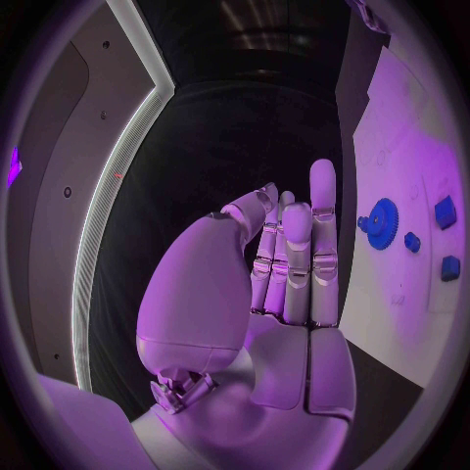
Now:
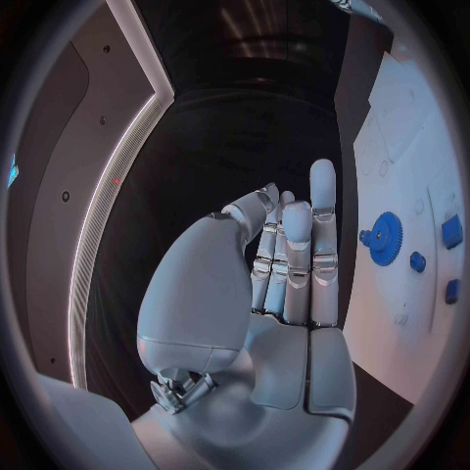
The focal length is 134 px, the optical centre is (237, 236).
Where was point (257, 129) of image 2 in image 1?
[258, 121]
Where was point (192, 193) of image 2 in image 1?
[194, 185]
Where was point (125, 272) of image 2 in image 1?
[128, 265]
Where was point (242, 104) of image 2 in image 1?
[243, 96]
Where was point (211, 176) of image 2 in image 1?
[213, 168]
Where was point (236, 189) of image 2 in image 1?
[238, 180]
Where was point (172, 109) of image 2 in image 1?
[173, 102]
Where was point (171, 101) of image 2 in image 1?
[172, 94]
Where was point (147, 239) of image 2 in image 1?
[150, 231]
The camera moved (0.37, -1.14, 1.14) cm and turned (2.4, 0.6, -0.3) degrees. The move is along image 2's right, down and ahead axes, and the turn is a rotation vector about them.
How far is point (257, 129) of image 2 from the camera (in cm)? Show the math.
In image 1: (258, 121)
Lens distortion: too large to triangulate
Depth ~ 79.5 cm
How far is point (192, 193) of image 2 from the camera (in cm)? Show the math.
In image 1: (194, 185)
Lens distortion: too large to triangulate
Depth ~ 78.1 cm
